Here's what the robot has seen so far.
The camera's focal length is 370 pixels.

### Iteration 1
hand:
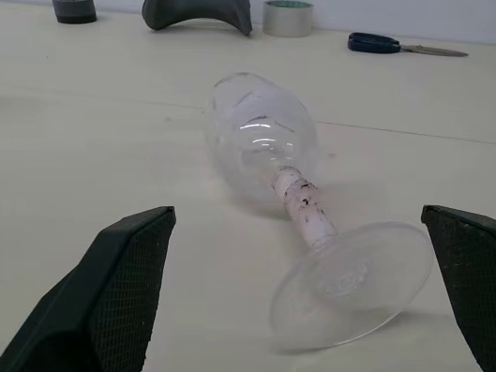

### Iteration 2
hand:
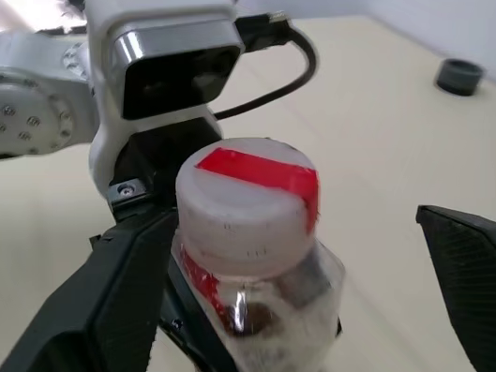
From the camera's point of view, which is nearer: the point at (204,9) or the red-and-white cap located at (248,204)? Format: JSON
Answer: {"estimate": "red-and-white cap located at (248,204)"}
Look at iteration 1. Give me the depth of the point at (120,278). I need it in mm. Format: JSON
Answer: {"estimate_mm": 67}
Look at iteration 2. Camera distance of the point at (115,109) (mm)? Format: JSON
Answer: {"estimate_mm": 154}
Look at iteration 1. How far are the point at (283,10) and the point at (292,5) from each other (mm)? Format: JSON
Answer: {"estimate_mm": 60}
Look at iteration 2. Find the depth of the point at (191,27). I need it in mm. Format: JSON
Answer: {"estimate_mm": 121}
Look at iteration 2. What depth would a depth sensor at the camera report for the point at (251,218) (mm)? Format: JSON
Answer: {"estimate_mm": 94}
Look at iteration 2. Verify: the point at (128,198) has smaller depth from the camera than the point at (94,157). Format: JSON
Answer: {"estimate": true}
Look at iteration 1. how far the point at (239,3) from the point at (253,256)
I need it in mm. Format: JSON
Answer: {"estimate_mm": 470}
